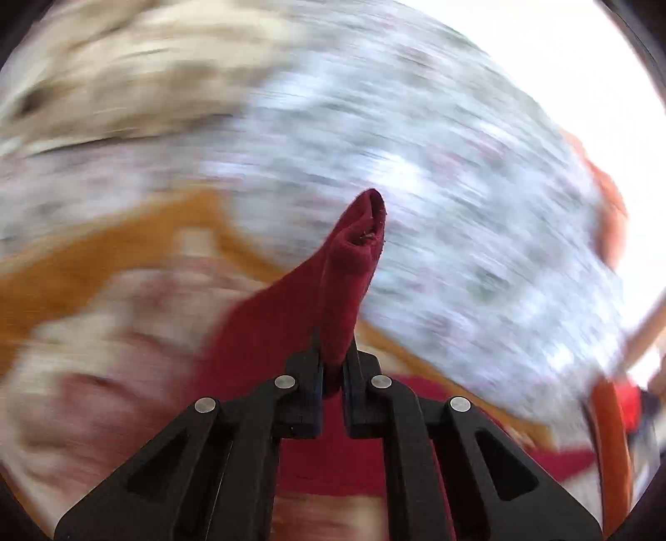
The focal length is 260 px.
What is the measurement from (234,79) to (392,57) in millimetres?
256

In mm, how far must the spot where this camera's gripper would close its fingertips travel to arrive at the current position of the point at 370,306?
263

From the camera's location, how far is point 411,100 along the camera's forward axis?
32.3 cm

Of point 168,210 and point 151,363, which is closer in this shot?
point 151,363

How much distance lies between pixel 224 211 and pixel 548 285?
0.62 meters

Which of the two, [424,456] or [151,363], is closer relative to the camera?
[424,456]

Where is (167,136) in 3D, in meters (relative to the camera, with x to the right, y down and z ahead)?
(-0.206, -0.172, 0.245)

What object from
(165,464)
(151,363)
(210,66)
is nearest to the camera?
(165,464)

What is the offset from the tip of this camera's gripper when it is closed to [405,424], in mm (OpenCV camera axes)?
(20, 5, -74)

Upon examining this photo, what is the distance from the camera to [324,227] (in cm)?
35.9

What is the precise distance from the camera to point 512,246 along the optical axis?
14.72 inches

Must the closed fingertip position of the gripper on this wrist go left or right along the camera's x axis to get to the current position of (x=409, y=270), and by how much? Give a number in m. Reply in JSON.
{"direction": "right", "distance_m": 0.119}

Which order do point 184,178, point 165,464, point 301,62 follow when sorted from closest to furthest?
1. point 165,464
2. point 184,178
3. point 301,62

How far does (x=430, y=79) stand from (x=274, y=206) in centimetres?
32.9

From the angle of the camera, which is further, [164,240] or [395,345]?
[395,345]

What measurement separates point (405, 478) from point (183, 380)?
0.603ft

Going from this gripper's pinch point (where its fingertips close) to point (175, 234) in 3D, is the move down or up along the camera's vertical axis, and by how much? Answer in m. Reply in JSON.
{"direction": "up", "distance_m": 0.079}

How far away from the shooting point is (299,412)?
6.7cm

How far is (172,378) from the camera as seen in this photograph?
16.0 cm

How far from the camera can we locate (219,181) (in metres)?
0.33

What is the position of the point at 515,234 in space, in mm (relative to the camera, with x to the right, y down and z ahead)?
(333, -68, 369)

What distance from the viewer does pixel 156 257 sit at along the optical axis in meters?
0.23

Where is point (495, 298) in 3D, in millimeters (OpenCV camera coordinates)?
(291, 46, 383)

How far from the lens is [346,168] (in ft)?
1.14

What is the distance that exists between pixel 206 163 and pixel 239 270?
171 millimetres

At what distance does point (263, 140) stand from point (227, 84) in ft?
0.35

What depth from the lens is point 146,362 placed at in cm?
15.4
